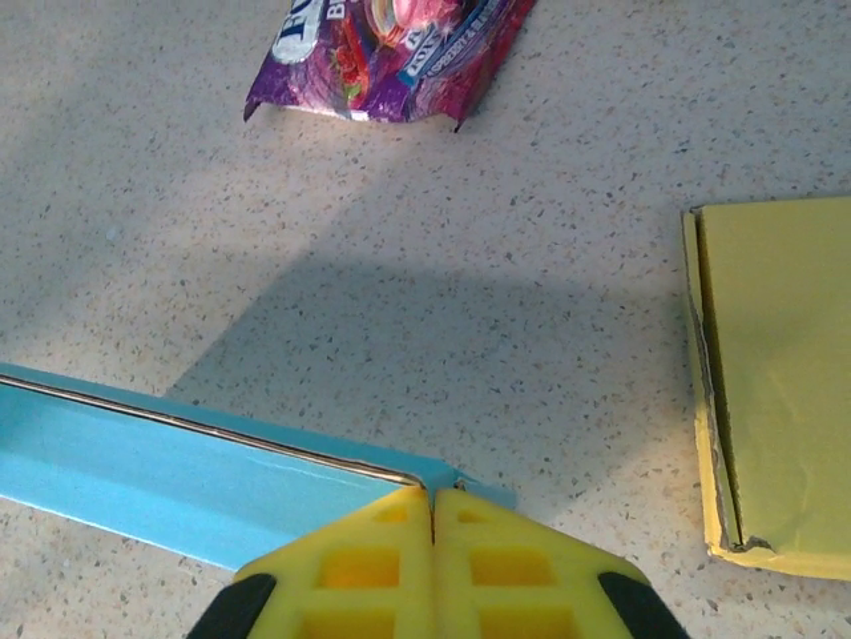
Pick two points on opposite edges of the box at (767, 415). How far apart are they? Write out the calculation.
Real size ≈ 13.8 cm
Edge pixels: (767, 203), (767, 567)
Size in pixels = 567 - 203 = 364 px
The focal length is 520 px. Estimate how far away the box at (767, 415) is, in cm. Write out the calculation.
Depth = focal length × real size / size in pixels = 520 × 13.8 / 364 = 19.7 cm
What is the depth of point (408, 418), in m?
0.247
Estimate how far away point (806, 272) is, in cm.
19.6
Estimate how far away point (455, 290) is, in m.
0.263
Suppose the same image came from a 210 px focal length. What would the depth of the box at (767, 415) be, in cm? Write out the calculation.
Depth = focal length × real size / size in pixels = 210 × 13.8 / 364 = 8.0 cm
